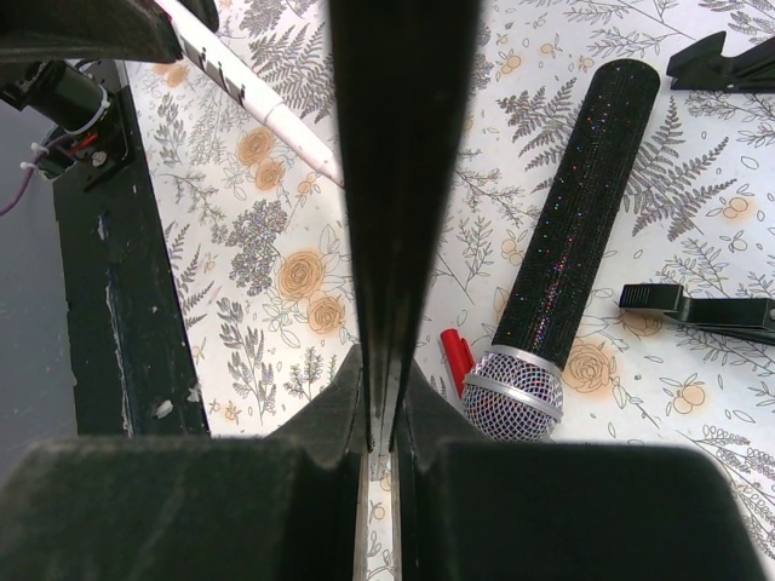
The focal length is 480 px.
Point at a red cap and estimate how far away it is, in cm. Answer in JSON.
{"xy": [455, 347], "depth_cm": 28.2}
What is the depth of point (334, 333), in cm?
32.7
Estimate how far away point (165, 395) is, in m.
0.37
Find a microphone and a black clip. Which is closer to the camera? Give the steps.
Microphone: pixel (512, 393), depth ≈ 22.1 cm
Black clip: pixel (698, 67), depth ≈ 27.4 cm
Depths: 22.1 < 27.4
Closer to the camera: microphone
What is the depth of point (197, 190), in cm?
43.4
